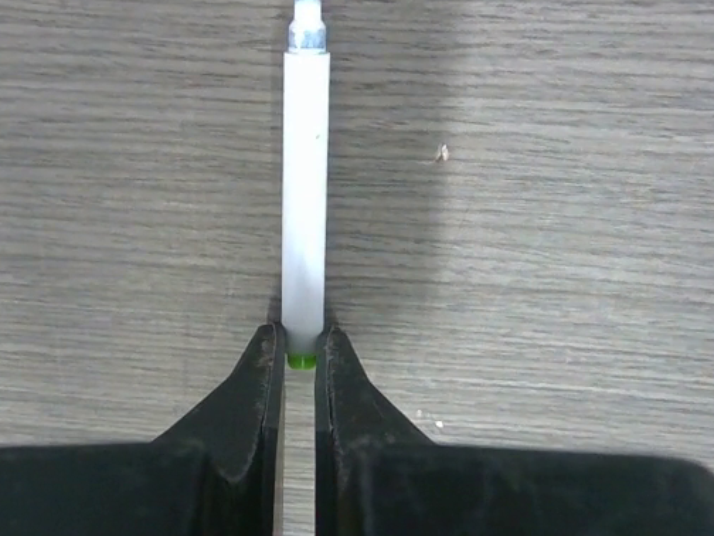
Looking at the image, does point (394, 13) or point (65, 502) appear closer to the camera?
point (65, 502)

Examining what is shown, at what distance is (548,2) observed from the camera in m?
0.117

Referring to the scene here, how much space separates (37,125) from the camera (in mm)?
126

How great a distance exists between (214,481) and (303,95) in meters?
0.093

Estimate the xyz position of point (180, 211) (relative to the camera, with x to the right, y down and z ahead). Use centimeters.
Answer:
(-4.0, -1.3, 13.5)

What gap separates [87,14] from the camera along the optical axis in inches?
4.60

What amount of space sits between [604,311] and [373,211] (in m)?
0.059

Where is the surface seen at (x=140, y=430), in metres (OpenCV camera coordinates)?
(-0.059, 0.044, 0.162)

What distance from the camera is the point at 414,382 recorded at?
0.506 ft

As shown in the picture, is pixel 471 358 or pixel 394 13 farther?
pixel 471 358

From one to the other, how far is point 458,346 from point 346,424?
0.069 metres

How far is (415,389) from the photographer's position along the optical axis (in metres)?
0.155

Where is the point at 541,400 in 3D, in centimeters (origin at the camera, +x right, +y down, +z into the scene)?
(4.6, 3.3, 15.6)

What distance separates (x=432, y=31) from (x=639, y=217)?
59 millimetres

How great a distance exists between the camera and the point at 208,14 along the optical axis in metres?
0.117

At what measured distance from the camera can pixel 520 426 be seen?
160 millimetres

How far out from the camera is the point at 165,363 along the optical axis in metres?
0.153

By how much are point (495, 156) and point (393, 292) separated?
0.124ft

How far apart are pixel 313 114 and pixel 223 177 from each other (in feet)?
0.083

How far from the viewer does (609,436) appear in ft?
0.529

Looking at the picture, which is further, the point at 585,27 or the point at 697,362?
the point at 697,362

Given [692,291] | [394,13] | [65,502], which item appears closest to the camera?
[65,502]

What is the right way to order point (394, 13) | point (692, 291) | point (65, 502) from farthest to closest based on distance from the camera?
point (692, 291)
point (394, 13)
point (65, 502)
